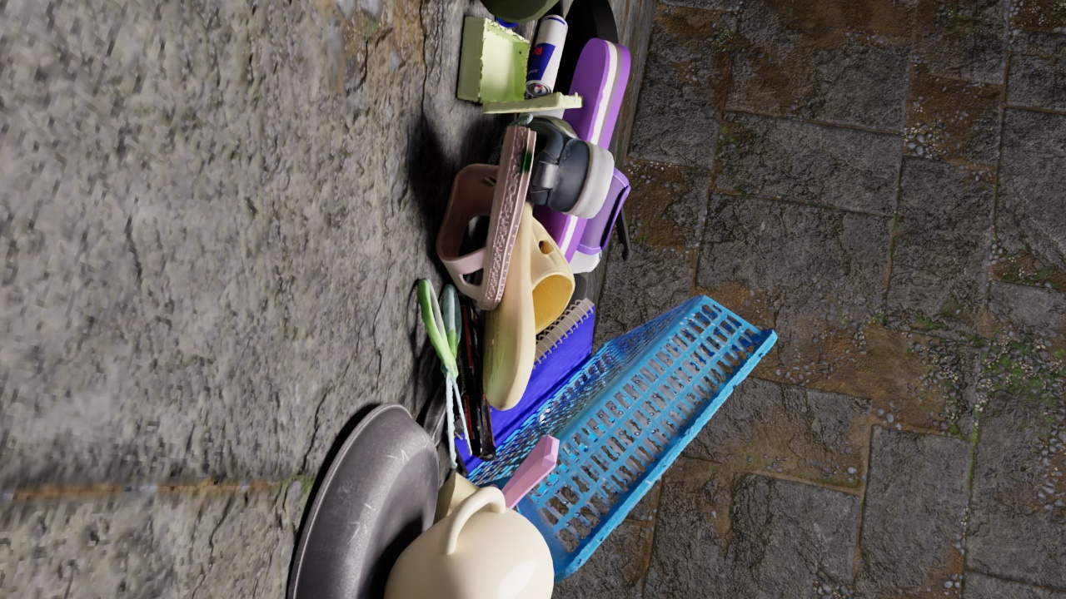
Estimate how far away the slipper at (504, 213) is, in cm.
63.8
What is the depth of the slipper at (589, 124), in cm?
82.7
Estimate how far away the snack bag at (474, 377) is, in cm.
73.3
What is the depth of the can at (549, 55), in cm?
87.6
